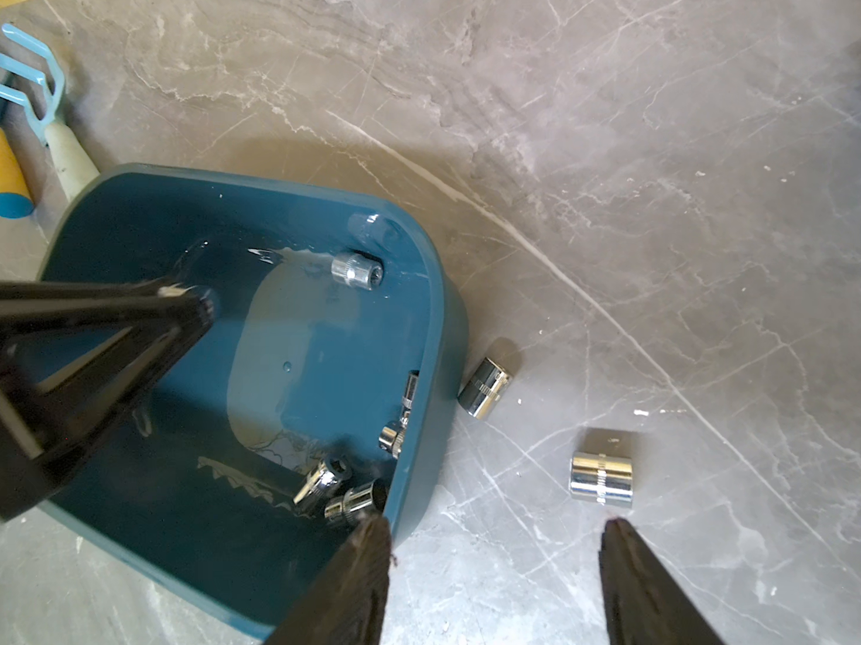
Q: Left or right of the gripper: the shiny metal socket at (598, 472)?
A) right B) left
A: A
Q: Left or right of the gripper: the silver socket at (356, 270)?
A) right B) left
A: B
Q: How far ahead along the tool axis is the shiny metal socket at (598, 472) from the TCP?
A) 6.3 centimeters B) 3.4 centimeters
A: A
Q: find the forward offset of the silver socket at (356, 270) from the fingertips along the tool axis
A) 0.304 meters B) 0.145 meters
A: B
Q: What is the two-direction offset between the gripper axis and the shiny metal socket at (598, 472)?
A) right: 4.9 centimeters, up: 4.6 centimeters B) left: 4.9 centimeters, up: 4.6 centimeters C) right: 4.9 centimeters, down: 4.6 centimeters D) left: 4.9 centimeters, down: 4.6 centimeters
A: C
